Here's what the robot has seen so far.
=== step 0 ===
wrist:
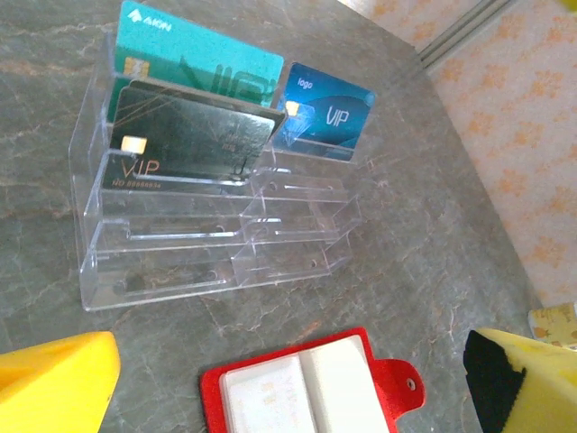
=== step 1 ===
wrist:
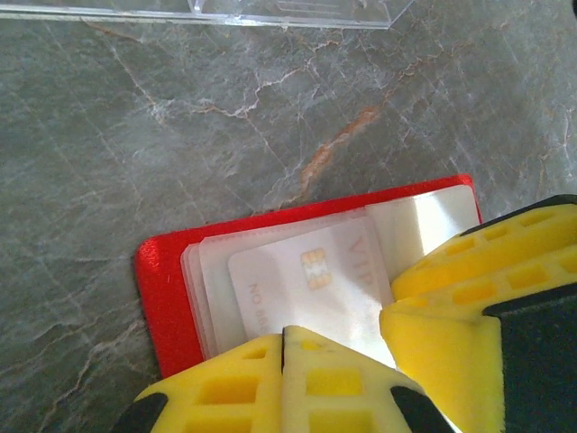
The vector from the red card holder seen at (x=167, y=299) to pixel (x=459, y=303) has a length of 74 mm.
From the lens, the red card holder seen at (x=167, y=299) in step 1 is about 87 mm away.
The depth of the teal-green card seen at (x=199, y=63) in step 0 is 181 mm.
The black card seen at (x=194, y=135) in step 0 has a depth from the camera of 184 mm.
